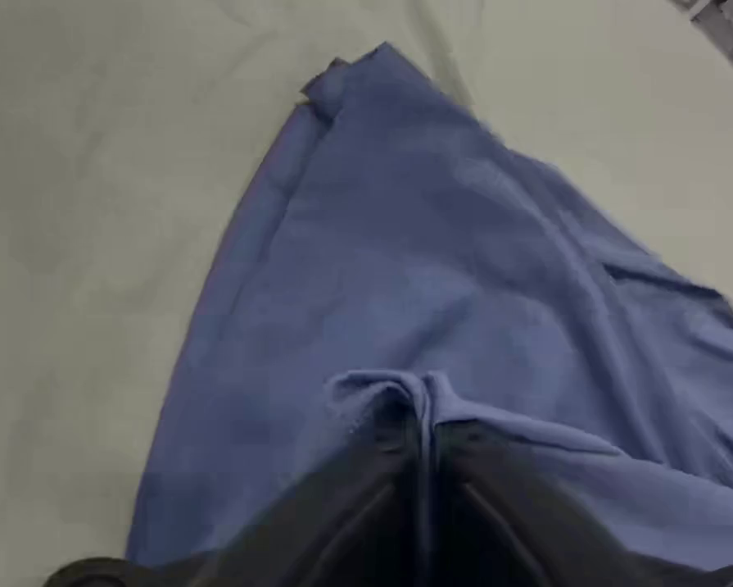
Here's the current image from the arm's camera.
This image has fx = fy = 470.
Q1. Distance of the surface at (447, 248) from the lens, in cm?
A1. The camera sees the surface at (447, 248) at a depth of 18.9 centimeters.

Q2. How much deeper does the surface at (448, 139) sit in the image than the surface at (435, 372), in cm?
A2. From the viewpoint, the surface at (448, 139) is farther than the surface at (435, 372) by approximately 7.3 centimeters.

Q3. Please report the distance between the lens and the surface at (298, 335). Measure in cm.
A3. The distance between the lens and the surface at (298, 335) is 16.3 centimeters.

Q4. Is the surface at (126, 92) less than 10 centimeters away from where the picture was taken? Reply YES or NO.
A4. NO.

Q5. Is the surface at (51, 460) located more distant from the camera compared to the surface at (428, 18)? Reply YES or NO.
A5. NO.

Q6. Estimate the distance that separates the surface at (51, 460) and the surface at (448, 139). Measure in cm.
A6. A straight line from the surface at (51, 460) to the surface at (448, 139) would be 23.9 centimeters long.

